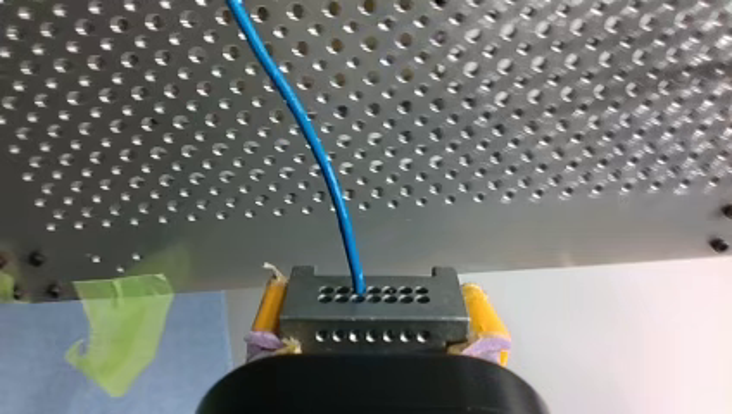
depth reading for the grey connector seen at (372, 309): 4 inches
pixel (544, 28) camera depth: 12 inches
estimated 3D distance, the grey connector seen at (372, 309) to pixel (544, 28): 10 inches
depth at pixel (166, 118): 13 inches
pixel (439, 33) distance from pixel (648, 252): 9 inches
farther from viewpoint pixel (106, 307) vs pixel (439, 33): pixel (106, 307)
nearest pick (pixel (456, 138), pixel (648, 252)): pixel (456, 138)
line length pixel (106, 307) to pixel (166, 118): 7 inches
